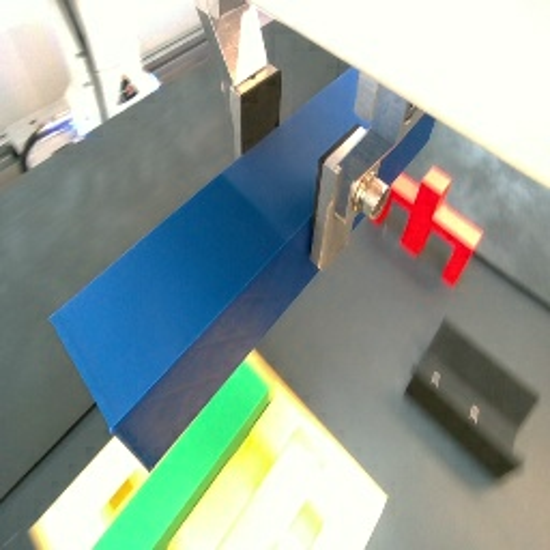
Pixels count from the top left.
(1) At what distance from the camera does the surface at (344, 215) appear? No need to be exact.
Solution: I'd say 13 cm.
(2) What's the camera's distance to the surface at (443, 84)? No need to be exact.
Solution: Estimated at 6 cm.
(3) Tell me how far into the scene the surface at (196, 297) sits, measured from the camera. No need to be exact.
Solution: The surface at (196, 297) sits about 12 cm away.
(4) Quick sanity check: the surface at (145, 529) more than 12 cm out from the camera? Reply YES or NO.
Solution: YES
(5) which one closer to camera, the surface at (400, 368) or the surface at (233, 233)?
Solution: The surface at (233, 233) is nearer.
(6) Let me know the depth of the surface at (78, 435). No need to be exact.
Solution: That's 39 cm.
